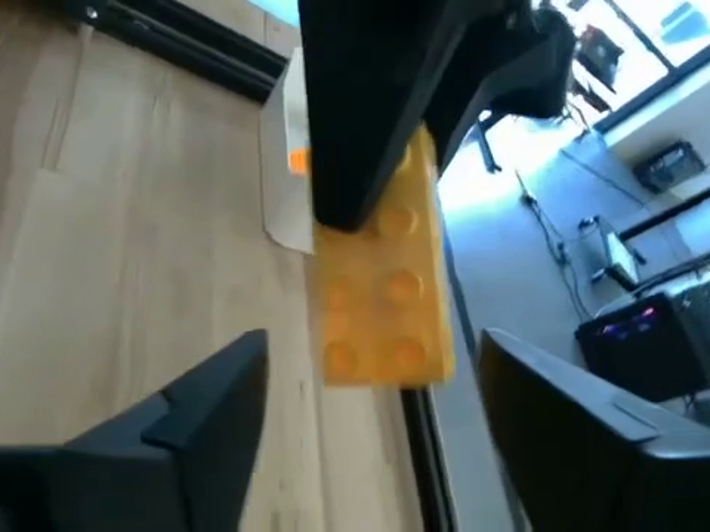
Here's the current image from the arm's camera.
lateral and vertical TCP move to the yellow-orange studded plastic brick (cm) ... right 0.0; up 0.7
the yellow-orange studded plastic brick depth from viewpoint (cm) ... 10.6
